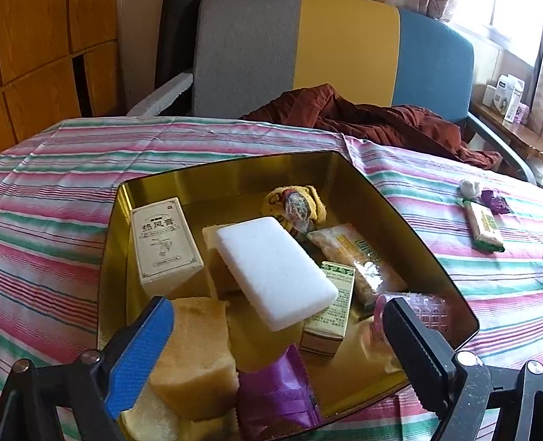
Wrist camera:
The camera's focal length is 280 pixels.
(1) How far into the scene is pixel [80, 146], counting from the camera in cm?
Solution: 45.2 cm.
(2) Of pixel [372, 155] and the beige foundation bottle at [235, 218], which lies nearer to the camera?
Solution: I don't see a beige foundation bottle.
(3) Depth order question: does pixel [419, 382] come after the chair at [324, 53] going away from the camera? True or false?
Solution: false
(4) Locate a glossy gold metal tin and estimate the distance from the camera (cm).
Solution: [425, 254], 22.5 cm
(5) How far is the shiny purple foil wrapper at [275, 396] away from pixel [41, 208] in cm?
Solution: Looks like 41.3 cm.
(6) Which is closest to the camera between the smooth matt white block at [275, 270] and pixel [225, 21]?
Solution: The smooth matt white block at [275, 270], it seems.
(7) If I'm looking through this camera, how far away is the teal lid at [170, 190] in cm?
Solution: I can't answer that: there isn't a teal lid in the photo.
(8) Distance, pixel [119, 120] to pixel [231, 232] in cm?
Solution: Best guess: 50.6 cm.
